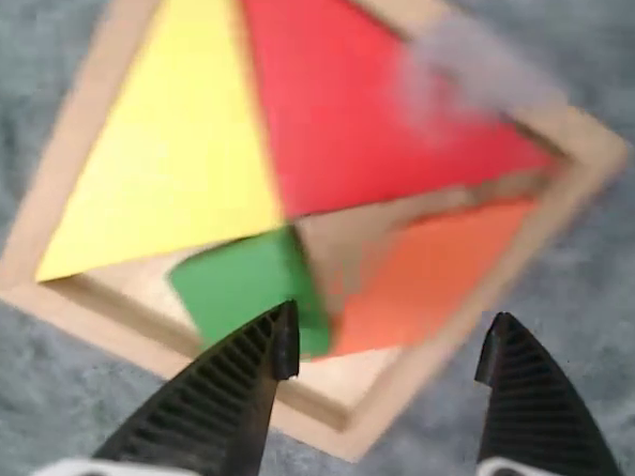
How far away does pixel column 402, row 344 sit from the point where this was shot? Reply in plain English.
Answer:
Pixel column 402, row 344 sits about 139 mm away.
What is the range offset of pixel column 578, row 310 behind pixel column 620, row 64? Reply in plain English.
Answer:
24 mm.
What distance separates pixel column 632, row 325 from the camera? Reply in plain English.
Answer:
143 mm or so.
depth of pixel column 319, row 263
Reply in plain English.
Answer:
Roughly 130 mm.
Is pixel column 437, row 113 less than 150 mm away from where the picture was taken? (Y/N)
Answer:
Y
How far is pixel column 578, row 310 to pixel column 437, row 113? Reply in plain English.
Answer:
About 77 mm, straight-line.
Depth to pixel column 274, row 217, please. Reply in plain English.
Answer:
Pixel column 274, row 217 sits about 124 mm away.
